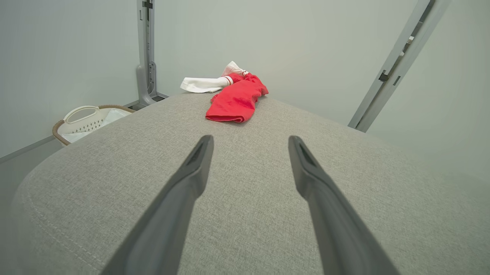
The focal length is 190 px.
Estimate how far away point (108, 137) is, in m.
0.274
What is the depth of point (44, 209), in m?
0.181
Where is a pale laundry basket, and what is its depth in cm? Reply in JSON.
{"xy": [87, 124], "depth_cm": 63.7}
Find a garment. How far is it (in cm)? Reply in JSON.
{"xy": [232, 108], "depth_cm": 37.2}
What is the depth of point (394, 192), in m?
0.289
